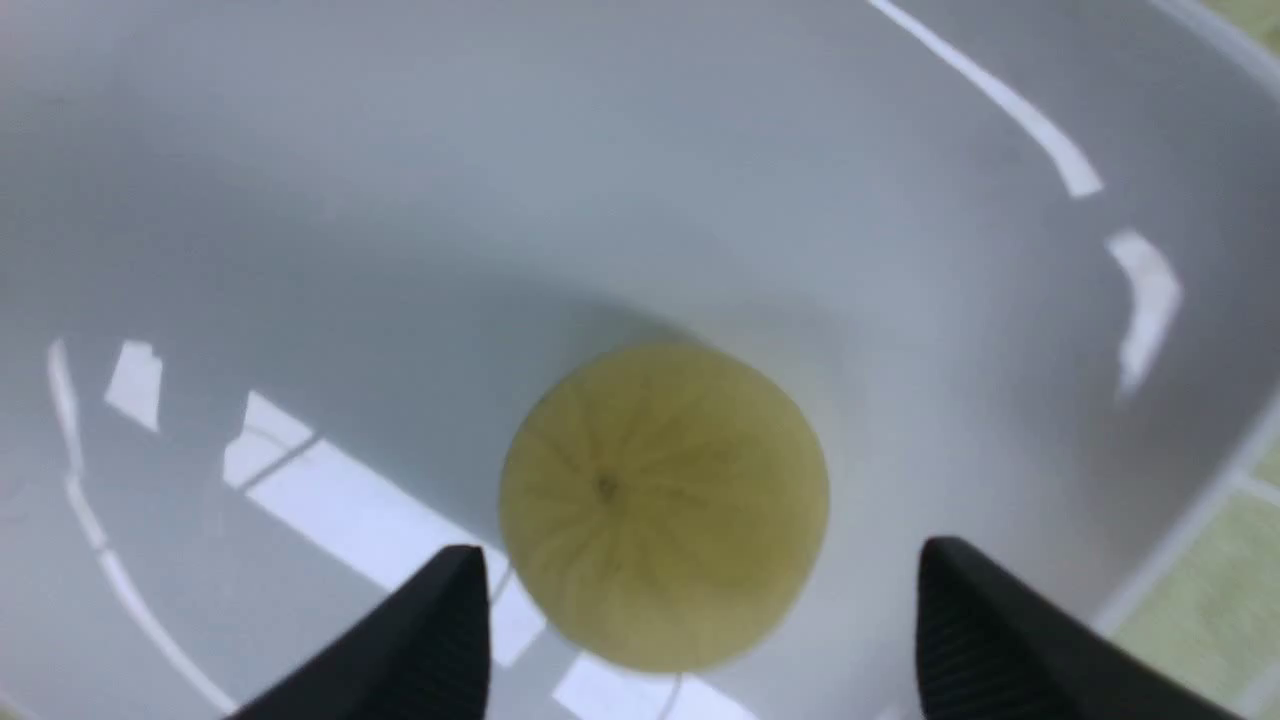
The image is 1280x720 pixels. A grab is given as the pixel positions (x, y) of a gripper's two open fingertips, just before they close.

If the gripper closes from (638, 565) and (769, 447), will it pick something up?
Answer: No

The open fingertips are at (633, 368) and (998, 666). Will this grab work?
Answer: No

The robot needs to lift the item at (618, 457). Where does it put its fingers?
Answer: [[523, 338], [840, 634]]

